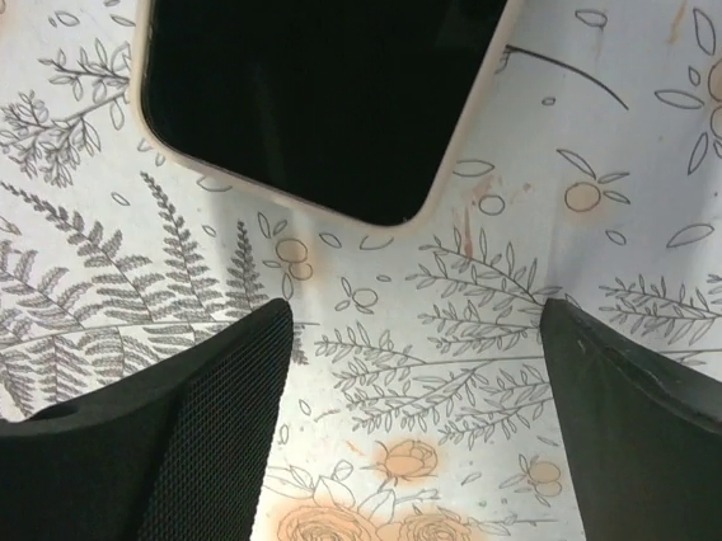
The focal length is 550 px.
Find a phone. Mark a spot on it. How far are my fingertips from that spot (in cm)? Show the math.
Where the fingertips would meet: pixel (417, 310), depth ≈ 14.9 cm
Phone: pixel (319, 40), depth ≈ 11.9 cm
Ahead = object depth - fingertip depth = 11.9 - 14.9 = -3.0 cm
Right of the fingertips ≈ -2.1 cm
Down from the fingertips ≈ -6.2 cm
Straight-line distance = sqrt(ahead^2 + right^2 + down^2) = sqrt((-3.0)^2 + (-2.1)^2 + (-6.2)^2) = 7.2 cm
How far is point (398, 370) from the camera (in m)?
0.167
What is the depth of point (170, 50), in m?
0.122
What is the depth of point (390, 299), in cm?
15.6
